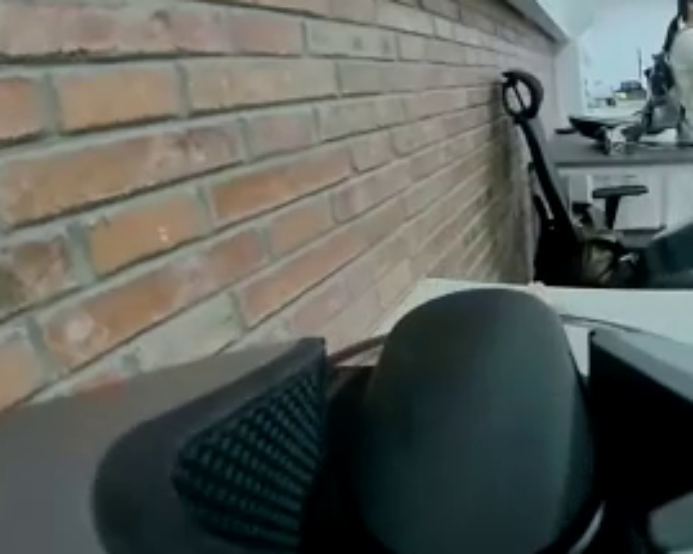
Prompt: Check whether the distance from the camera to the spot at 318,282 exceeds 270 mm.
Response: yes

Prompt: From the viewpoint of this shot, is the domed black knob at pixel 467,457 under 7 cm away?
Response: no

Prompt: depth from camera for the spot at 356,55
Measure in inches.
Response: 20.9 in

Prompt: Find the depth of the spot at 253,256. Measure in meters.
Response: 0.451 m

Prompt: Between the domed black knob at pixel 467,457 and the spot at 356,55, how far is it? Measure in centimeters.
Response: 57.8 cm

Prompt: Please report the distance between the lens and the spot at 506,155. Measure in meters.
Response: 1.211 m

